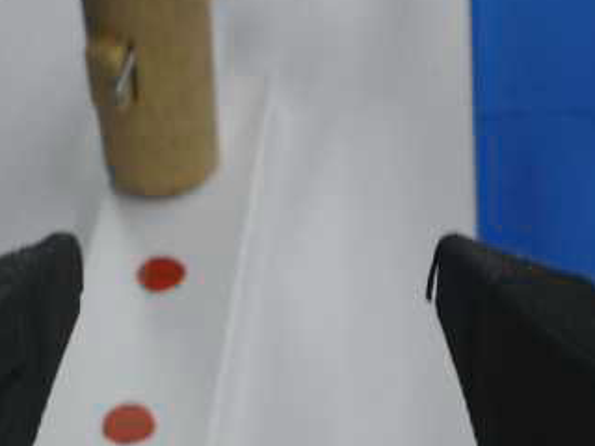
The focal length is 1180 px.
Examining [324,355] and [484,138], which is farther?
[484,138]

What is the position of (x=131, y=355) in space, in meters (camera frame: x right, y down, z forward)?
(-0.054, 0.044, 0.386)

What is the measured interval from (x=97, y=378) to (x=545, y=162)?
0.205m

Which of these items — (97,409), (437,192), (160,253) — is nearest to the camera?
(97,409)

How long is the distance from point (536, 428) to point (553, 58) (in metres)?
0.406

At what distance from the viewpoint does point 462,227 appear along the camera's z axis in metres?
0.453

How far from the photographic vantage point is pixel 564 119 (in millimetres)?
496

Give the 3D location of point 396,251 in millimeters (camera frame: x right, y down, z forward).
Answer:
(37, 11, 445)

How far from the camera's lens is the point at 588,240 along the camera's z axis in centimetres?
44.9

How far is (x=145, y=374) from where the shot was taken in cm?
38.0

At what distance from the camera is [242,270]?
0.416 meters

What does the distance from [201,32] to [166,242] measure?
0.078m

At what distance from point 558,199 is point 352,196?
8.0 cm

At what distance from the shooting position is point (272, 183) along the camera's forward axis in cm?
47.0

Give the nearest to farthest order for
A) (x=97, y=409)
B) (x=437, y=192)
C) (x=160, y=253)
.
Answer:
(x=97, y=409)
(x=160, y=253)
(x=437, y=192)

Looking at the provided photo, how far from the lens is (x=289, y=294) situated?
1.416ft

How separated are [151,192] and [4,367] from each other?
299 mm

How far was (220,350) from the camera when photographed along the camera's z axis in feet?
1.269

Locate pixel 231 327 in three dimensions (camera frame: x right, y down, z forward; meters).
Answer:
(-0.022, 0.035, 0.396)

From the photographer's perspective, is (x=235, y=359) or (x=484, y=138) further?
(x=484, y=138)

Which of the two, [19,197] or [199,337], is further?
[19,197]

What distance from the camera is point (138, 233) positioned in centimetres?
42.4

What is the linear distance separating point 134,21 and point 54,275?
0.749 ft
